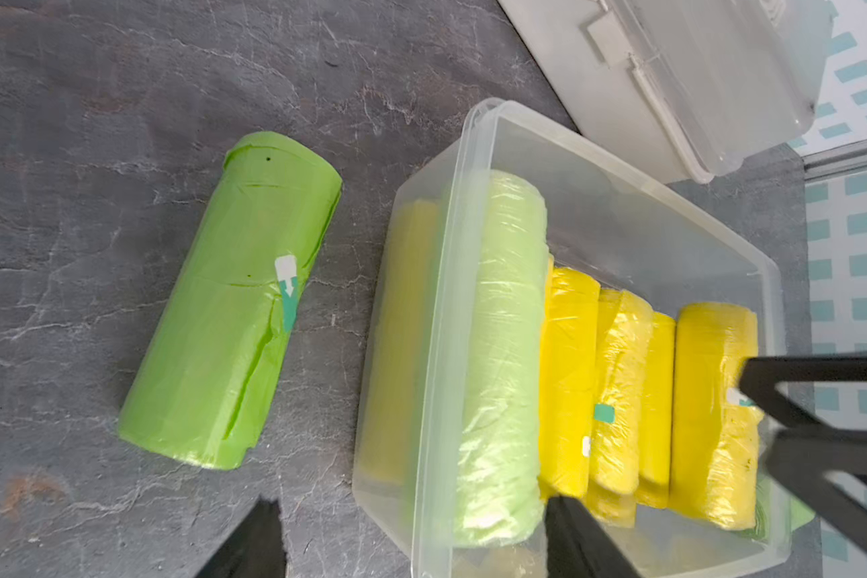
[request] To tow the slim yellow roll located at (714,424) farther from the green roll located at (199,398), which way should the robot drag it, right or left?
[reply] Right
[request] To get the storage box located at (624,230) more centred, should the arm rotate the camera a bit left?
[reply] No
[request] If I tell a helper to swap the slim yellow roll located at (714,424) with the green roll located at (199,398), in which direction would they carry the slim yellow roll located at (714,424) across the image, right or left?
[reply] Left
